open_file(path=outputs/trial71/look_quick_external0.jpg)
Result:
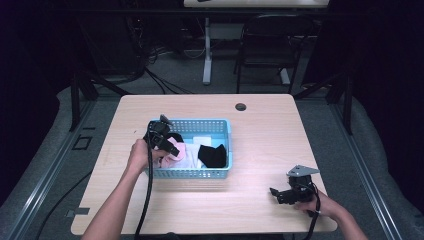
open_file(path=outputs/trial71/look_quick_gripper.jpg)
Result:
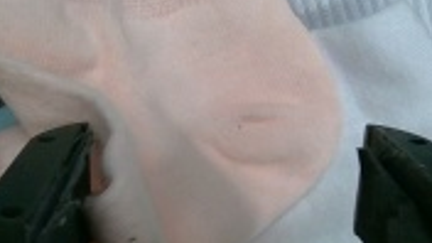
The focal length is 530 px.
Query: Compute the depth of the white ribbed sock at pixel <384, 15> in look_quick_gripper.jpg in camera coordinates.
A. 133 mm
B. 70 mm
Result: A
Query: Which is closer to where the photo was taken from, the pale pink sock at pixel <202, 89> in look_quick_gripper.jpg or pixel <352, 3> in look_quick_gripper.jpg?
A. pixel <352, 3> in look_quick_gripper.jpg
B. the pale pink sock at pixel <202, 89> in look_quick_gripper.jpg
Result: B
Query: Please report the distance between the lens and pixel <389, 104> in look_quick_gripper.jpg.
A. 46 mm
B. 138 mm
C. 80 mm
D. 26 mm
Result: B
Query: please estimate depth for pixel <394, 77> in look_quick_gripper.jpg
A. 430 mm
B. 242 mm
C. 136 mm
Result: C
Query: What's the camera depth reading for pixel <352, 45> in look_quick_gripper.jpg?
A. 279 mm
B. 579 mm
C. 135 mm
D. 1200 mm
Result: C
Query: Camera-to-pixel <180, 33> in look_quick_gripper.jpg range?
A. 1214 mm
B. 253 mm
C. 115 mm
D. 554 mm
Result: C
